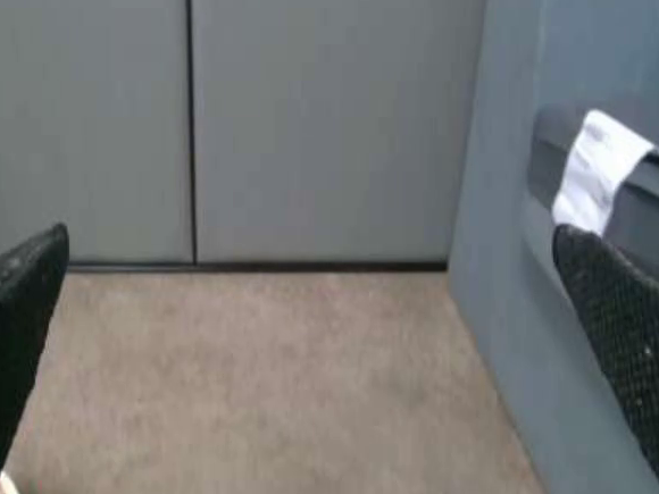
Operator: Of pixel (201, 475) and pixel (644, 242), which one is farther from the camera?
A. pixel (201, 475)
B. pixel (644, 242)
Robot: A.
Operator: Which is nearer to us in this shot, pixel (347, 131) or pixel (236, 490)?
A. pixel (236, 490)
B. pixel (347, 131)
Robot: A.
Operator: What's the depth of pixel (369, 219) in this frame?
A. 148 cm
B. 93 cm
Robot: B.
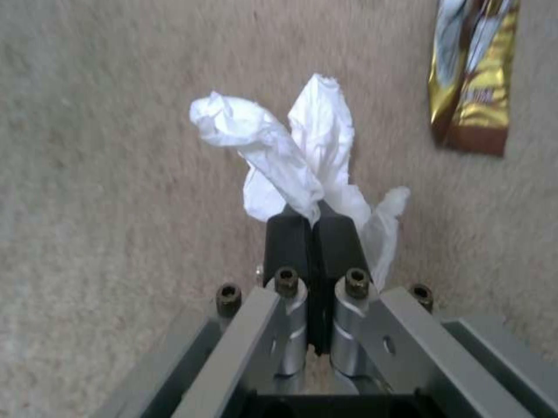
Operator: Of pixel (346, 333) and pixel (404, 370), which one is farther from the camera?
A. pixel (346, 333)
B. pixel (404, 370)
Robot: A.
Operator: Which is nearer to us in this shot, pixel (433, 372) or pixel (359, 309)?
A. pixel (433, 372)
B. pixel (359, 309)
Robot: A.
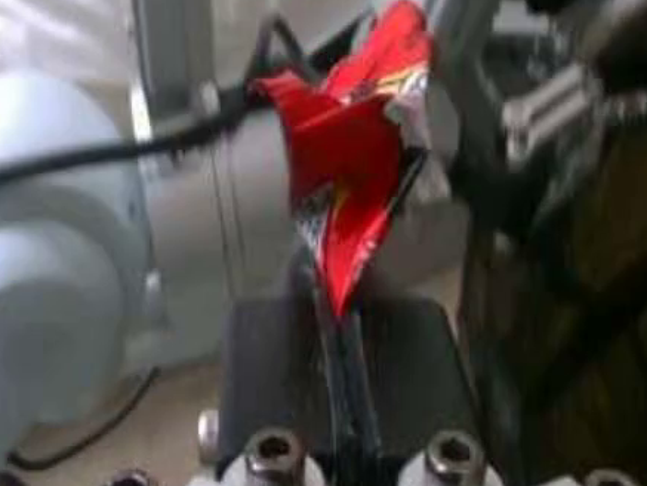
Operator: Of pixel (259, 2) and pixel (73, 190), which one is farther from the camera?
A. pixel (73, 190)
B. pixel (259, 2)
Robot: B.
